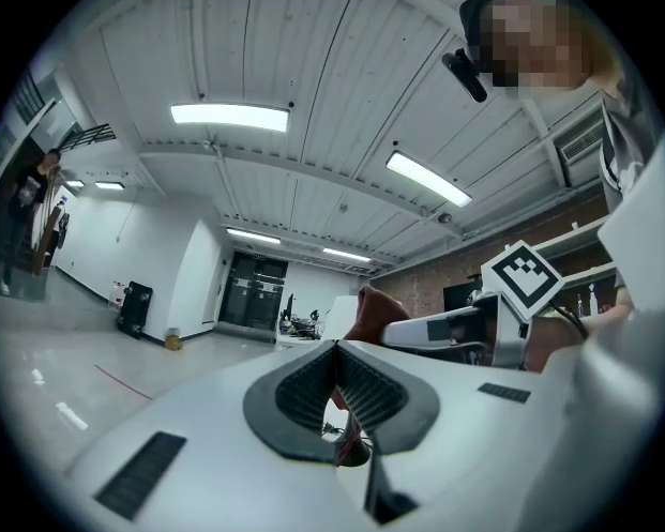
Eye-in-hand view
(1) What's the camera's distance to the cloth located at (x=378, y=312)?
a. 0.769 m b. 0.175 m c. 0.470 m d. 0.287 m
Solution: b. 0.175 m
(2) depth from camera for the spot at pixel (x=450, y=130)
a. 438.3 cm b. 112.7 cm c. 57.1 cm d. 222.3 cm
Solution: b. 112.7 cm
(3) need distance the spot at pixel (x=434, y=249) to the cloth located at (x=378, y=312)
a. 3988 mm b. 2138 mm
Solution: a. 3988 mm
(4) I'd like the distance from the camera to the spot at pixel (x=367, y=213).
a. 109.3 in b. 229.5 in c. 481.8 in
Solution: a. 109.3 in
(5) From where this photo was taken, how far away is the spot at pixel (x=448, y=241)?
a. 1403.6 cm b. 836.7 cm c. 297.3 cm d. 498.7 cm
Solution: c. 297.3 cm
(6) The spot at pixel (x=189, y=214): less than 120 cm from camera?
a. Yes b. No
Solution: b. No
